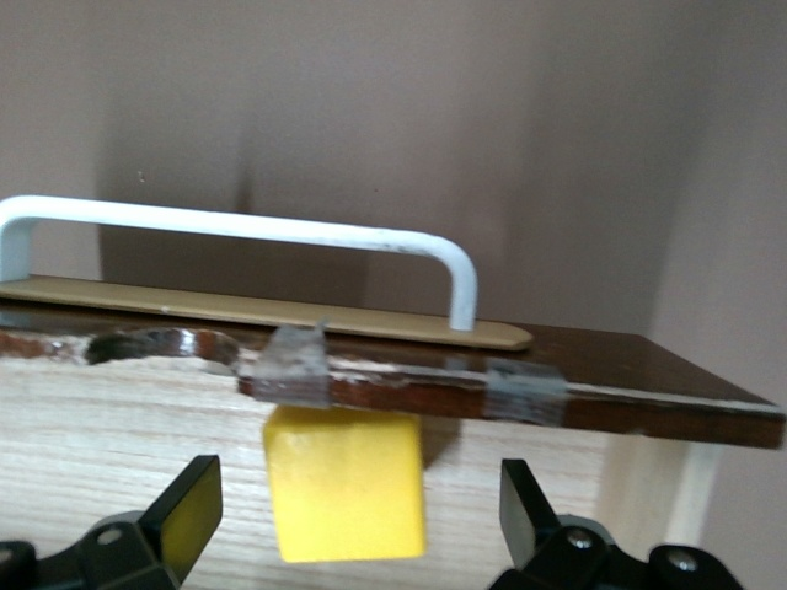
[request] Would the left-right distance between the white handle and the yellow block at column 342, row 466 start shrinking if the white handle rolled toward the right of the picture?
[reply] yes
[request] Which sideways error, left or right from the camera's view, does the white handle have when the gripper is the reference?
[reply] left
